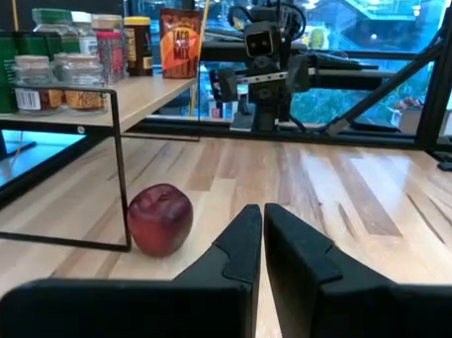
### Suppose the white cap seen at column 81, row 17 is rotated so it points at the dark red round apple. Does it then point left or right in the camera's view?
right

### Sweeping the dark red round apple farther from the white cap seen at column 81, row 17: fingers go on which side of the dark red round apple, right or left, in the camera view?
left

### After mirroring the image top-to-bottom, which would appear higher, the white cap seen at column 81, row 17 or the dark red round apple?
the dark red round apple

